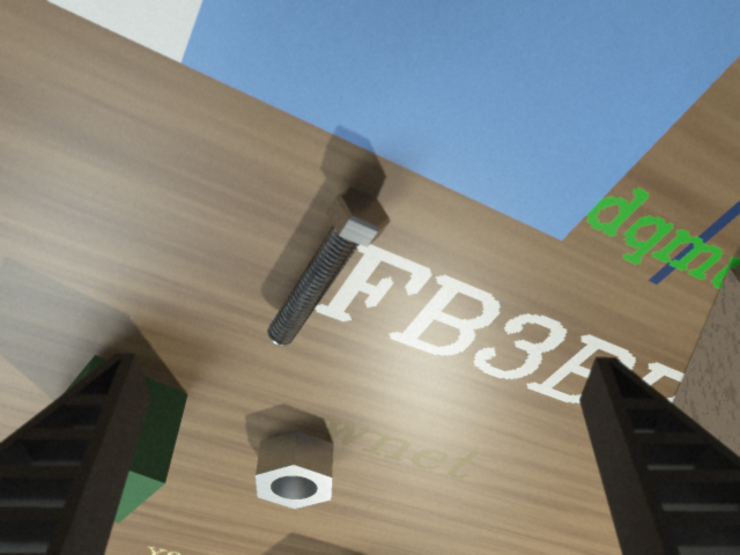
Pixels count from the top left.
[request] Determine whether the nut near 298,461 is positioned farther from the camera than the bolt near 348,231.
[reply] Yes
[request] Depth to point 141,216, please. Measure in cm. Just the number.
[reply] 15.6
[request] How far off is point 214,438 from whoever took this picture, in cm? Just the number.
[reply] 22.2
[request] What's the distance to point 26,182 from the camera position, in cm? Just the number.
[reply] 14.9
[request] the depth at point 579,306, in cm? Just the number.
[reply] 17.8
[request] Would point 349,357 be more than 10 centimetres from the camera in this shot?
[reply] Yes
